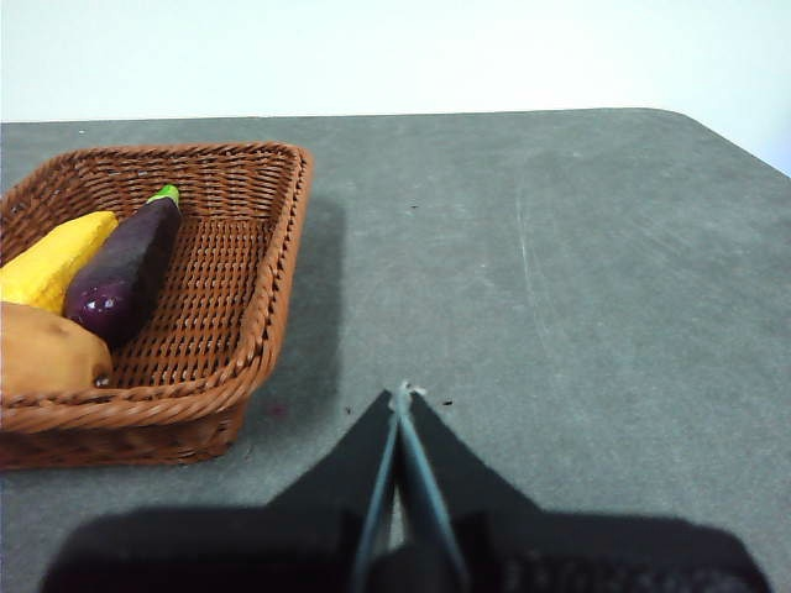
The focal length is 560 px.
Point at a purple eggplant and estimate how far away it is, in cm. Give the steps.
Location: (124, 264)
Edges: (103, 246), (160, 287)
Span in pixels = sqrt((160 - 103)^2 + (287 - 246)^2) = 70 px
Real span ≈ 3.9 cm
Depth = focal length * real span / span in pixels = 560 * 3.9 / 70 = 31.2 cm
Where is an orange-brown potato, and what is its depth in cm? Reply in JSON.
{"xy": [42, 353], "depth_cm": 23.4}
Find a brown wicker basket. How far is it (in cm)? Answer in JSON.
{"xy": [187, 323], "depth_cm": 33.8}
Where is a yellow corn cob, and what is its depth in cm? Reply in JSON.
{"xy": [53, 260], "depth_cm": 30.7}
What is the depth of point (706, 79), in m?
0.702
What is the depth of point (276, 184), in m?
0.429
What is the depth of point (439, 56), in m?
0.665
